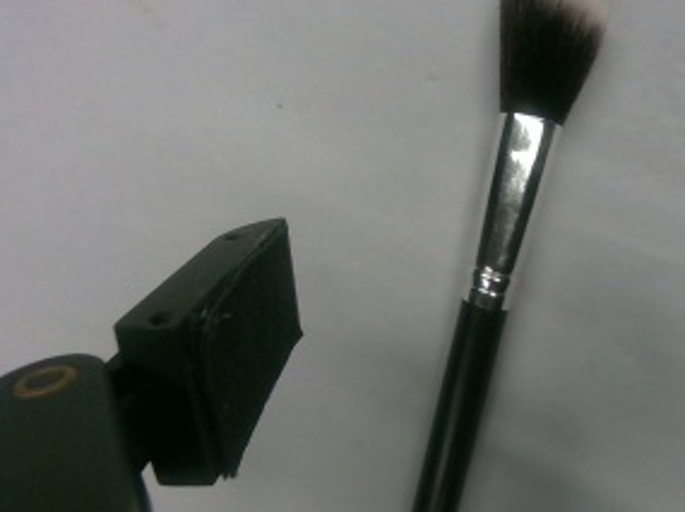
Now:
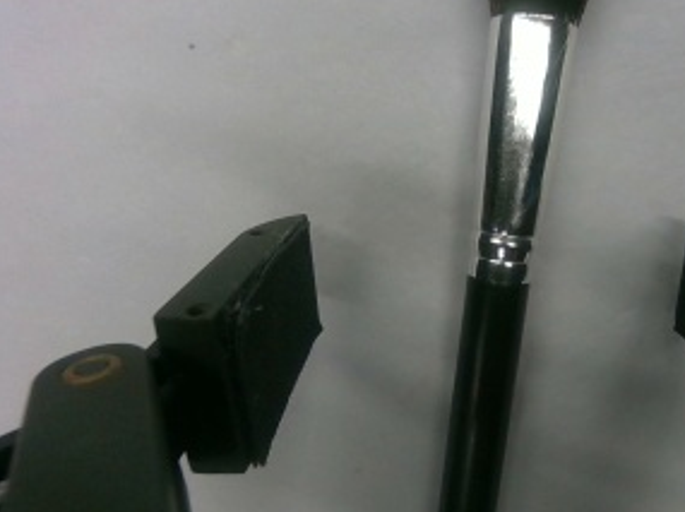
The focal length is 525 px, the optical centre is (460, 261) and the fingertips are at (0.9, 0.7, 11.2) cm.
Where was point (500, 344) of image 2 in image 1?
[479, 353]
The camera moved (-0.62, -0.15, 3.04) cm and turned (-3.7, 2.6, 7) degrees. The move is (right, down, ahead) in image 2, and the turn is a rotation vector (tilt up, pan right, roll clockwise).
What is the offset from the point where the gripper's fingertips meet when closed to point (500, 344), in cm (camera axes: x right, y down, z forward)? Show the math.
Same point in image 1: (479, 353)
Lens distortion: small
Without the rotation = (479, 353) rotated by (3.7, -2.6, -7) degrees = (464, 317)
Shift in x = 464 - 500 = -36 px
Pixels from centre = 464 - 460 = 4 px
Depth = (focal length * move right - pixels from centre * move ahead) / shift = (525 * (-0.62) - 4 * 3.04) / (-36) = (-325.5 - 12.16) / (-36) = -337.66 / (-36) = 9.4 cm
Right of the camera = (x - centre x) * depth / focal length = (500 - 460) * 9.4 / 525 = 0.7 cm
Down from the camera = (y - centre y) * depth / focal length = (344 - 261) * 9.4 / 525 = 1.5 cm
From the fingertips = (right, down, depth) - fingertips = (0.7, 1.5, 9.4) - (0.9, 0.7, 11.2) = (-0.2, 0.8, -1.8) cm
If I closed now, would that point be between the fingertips? yes
